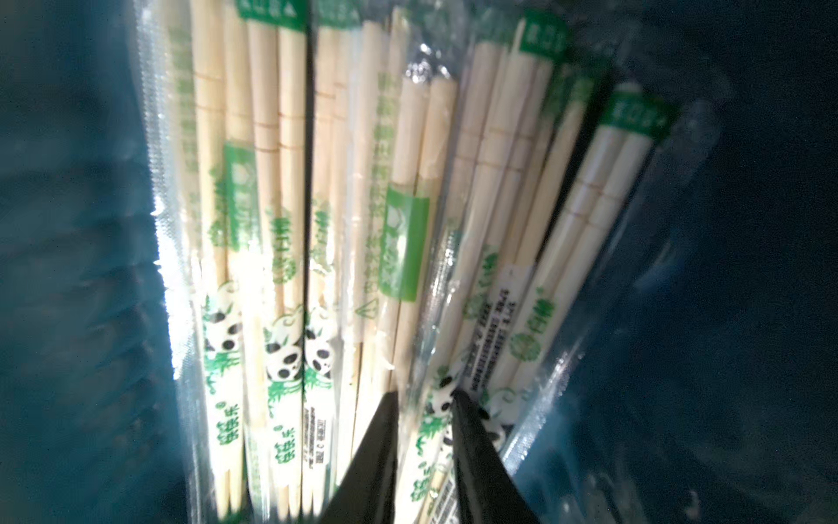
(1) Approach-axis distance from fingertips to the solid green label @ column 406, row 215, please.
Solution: 1.0 cm
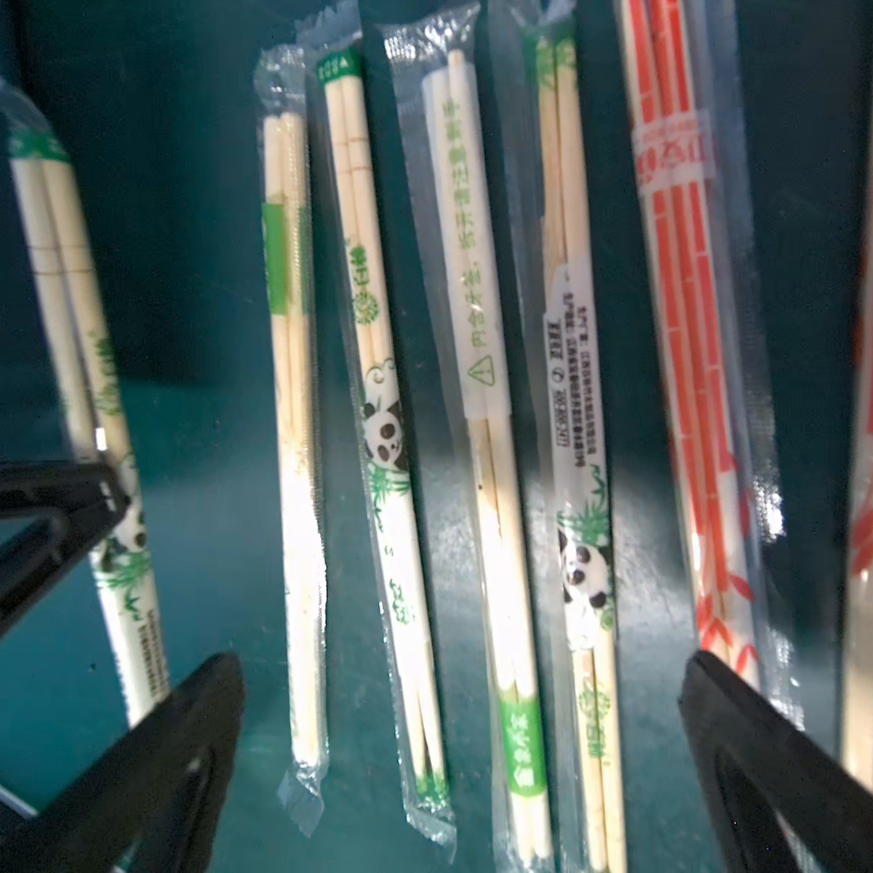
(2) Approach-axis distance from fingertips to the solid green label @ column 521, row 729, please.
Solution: 2.4 cm
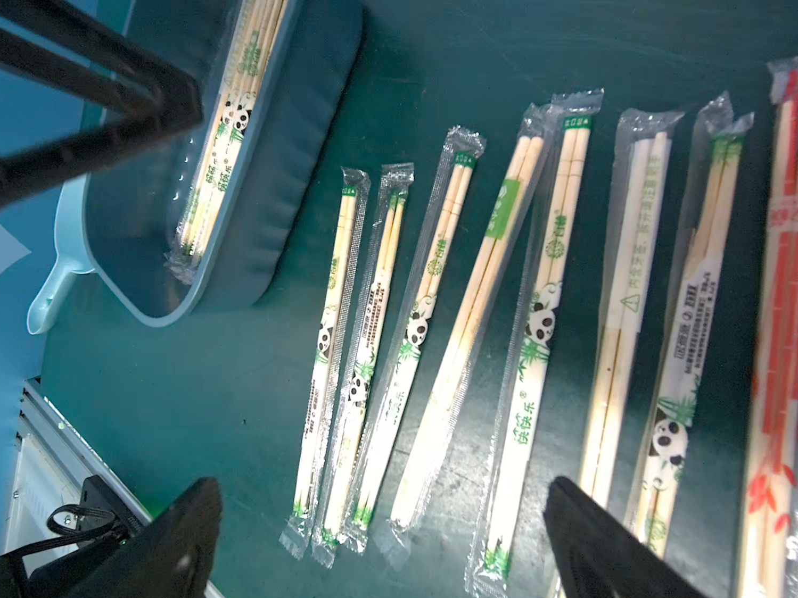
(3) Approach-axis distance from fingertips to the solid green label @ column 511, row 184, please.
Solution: 11.9 cm
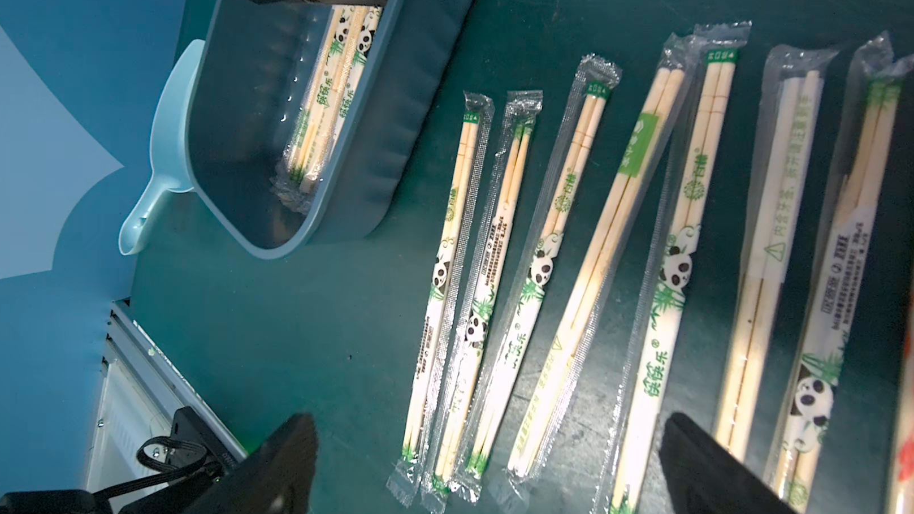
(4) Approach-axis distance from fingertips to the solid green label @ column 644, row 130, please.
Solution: 11.5 cm
